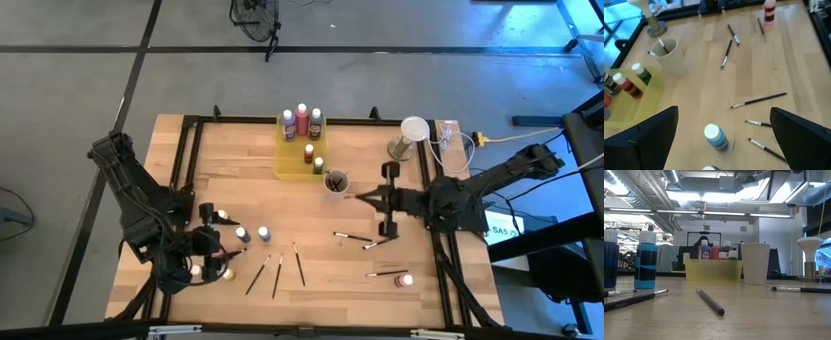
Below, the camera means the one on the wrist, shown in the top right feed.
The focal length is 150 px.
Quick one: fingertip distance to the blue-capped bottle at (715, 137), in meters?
Estimated at 0.166 m.

